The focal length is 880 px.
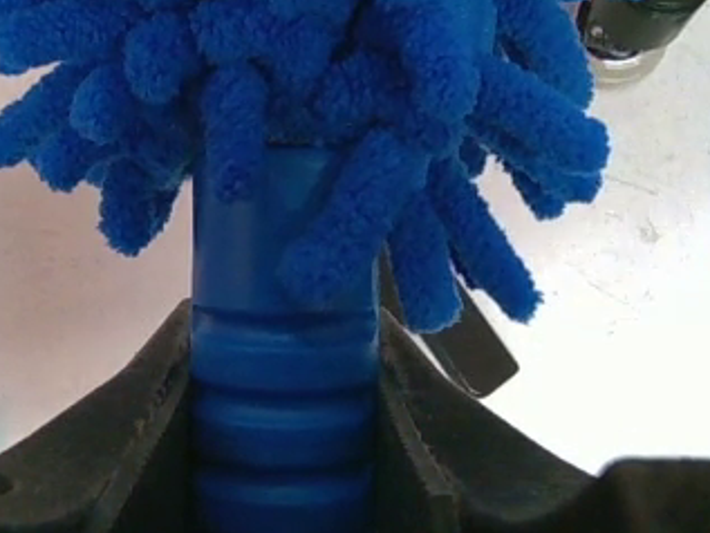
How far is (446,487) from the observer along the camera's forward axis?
7.7 centimetres

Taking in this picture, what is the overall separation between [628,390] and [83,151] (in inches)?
9.50

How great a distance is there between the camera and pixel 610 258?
30.5cm

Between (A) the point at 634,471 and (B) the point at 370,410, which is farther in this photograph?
(B) the point at 370,410

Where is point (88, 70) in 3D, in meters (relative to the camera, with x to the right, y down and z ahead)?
(-0.033, -0.024, 0.105)

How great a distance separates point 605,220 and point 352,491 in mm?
216

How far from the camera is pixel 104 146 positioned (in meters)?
0.107

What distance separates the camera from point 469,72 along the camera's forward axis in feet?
0.311

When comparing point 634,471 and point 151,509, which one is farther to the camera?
point 151,509

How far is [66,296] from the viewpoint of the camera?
0.314 metres

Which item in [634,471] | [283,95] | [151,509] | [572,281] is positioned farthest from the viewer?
[572,281]

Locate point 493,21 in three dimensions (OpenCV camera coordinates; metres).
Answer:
(0.017, -0.030, 0.106)

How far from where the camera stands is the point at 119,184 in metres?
0.111

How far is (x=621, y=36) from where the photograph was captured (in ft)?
0.871

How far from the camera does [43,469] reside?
78 millimetres

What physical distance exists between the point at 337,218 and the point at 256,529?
39 mm

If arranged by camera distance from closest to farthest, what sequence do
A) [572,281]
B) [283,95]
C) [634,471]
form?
[634,471], [283,95], [572,281]

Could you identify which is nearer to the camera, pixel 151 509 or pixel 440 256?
pixel 151 509

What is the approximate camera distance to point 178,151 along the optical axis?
0.107 meters

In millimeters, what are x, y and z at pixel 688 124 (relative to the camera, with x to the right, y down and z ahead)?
(113, -48, 304)

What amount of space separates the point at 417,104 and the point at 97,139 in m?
0.038

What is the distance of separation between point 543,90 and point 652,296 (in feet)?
0.713
